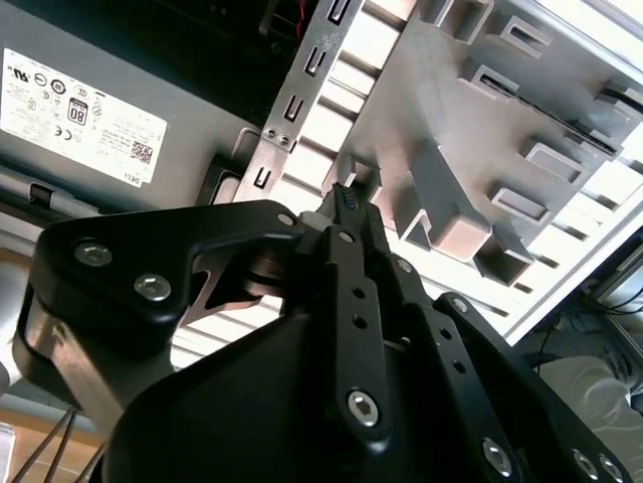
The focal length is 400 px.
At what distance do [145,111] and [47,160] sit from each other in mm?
64

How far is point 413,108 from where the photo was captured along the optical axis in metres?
0.336

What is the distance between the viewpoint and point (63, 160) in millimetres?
208

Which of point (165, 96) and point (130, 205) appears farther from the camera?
point (130, 205)

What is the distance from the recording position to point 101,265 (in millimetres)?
75

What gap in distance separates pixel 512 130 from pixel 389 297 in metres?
0.289

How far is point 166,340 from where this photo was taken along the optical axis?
0.249ft

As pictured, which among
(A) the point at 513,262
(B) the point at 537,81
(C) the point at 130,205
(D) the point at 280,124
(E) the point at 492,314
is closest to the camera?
(D) the point at 280,124

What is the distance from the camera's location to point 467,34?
0.276 metres

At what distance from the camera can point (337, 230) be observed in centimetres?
12.5

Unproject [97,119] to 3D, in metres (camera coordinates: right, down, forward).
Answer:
(-0.111, -0.059, 0.197)

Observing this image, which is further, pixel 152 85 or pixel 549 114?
pixel 549 114

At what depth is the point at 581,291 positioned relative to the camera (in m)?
1.409

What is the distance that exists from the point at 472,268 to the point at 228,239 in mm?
380

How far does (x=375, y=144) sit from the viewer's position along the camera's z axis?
35.4 cm

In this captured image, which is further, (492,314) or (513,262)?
(492,314)

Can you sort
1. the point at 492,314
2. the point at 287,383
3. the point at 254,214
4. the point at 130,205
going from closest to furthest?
the point at 287,383, the point at 254,214, the point at 130,205, the point at 492,314

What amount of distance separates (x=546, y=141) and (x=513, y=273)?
12.4 cm

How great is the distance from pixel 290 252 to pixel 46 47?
0.532 feet

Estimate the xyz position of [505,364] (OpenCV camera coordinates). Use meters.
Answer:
(0.048, 0.033, 0.102)

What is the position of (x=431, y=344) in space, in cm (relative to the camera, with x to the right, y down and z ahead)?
(2.5, 2.4, 9.0)

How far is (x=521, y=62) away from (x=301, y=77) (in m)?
0.231

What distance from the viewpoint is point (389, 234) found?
1.339ft
